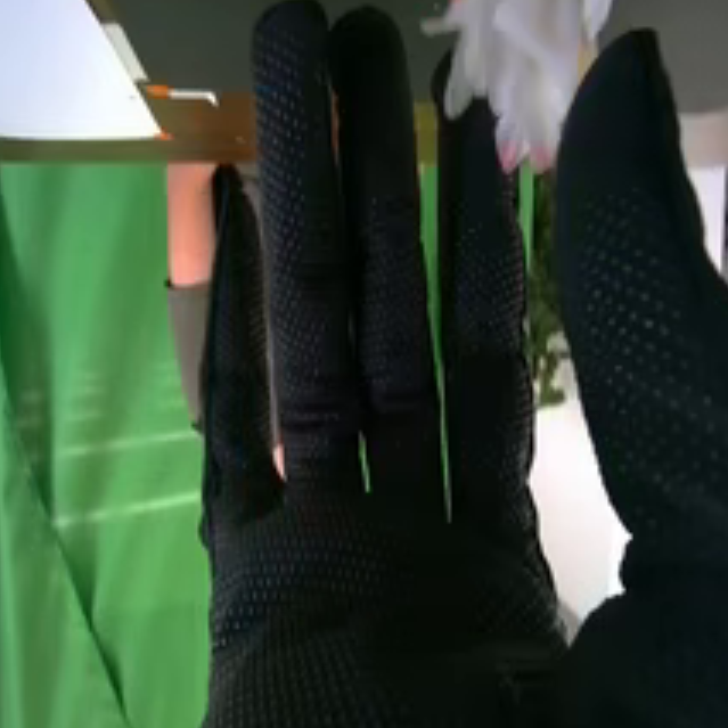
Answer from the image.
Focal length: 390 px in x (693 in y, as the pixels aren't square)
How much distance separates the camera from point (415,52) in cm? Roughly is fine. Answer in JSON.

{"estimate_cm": 18}

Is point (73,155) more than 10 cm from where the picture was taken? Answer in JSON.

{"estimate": true}

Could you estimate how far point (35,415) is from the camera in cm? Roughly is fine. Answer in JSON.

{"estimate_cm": 108}

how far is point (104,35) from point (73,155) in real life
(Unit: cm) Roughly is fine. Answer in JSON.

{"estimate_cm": 18}

